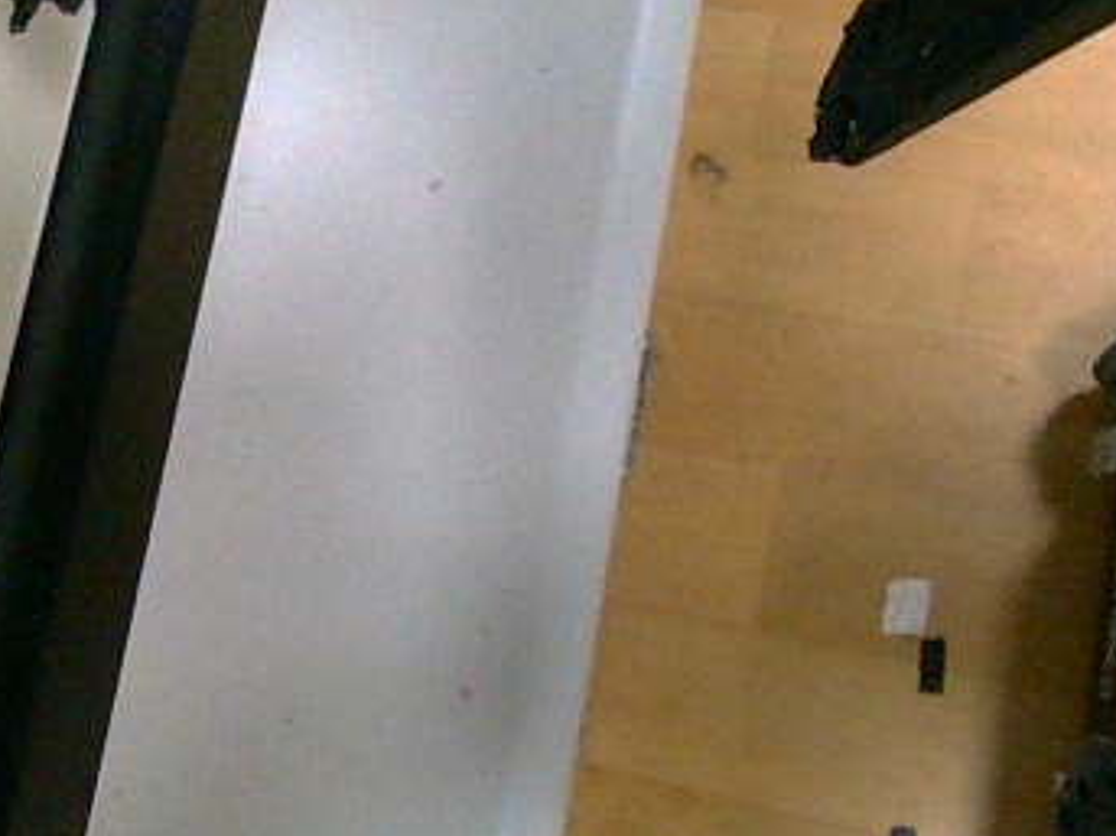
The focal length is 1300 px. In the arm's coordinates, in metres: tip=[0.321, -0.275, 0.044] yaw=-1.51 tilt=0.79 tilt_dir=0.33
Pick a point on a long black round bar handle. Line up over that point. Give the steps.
Long black round bar handle: pixel (8, 629)
Going straight down, the gripper lands at: (700, 756)
Error right in the picture ≈ -0.026 m
Error up in the picture ≈ 0.004 m
Picture right, in the arm's axes = (cos(yaw), sin(yaw)) = (cos(-1.51), sin(-1.51)) = (0.061, -0.998)
Picture up, in the arm's axes = (-sin(yaw), cos(yaw)) = (0.998, 0.061)
Move = error right × picture right + error up × picture up = -0.026 × (0.061, -0.998) + 0.004 × (0.998, 0.061) = (0.002, 0.026) m
Target = tip + move = (0.321, -0.275) + (0.002, 0.026) = (0.323, -0.249) m
Distance to move = √(0.002² + 0.026²) = 0.026 m
Lined up before the move (within 0.02 m)? 0.026 ≥ 0.02, so no
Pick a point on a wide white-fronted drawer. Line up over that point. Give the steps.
Wide white-fronted drawer: pixel (366, 499)
Going straight down, the gripper lands at: (700, 756)
Error right in the picture ≈ -0.048 m
Error up in the picture ≈ 0.044 m
Picture right, in the arm's axes = (cos(yaw), sin(yaw)) = (cos(-1.51), sin(-1.51)) = (0.061, -0.998)
Picture up, in the arm's axes = (-sin(yaw), cos(yaw)) = (0.998, 0.061)
Move = error right × picture right + error up × picture up = -0.048 × (0.061, -0.998) + 0.044 × (0.998, 0.061) = (0.041, 0.051) m
Target = tip + move = (0.321, -0.275) + (0.041, 0.051) = (0.362, -0.224) m
Distance to move = √(0.041² + 0.051²) = 0.065 m
Lined up before the move (within 0.02 m)? 0.065 ≥ 0.02, so no
